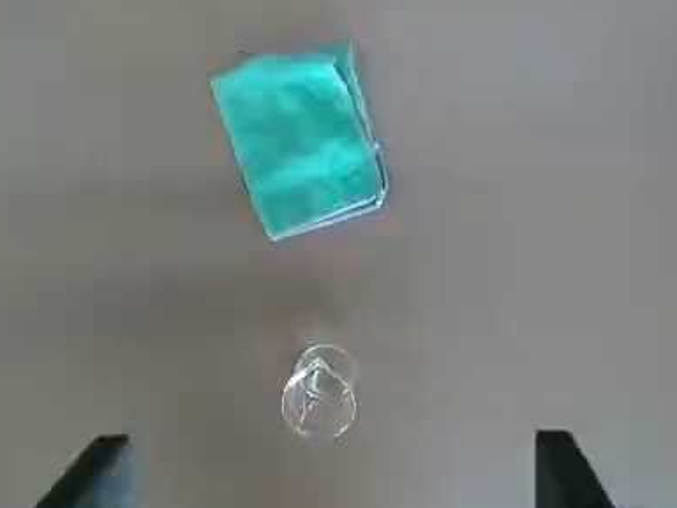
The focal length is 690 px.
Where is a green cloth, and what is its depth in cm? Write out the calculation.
Location: (300, 141)
Edge pixels: (276, 52), (327, 225)
Span in pixels = sqrt((327 - 276)^2 + (225 - 52)^2) = 180 px
True span: about 15.0 cm
Distance = focal length * true span / span in pixels = 690 * 15.0 / 180 = 57.5 cm
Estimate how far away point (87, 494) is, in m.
0.148
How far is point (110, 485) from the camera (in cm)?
16.0
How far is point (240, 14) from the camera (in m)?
0.570
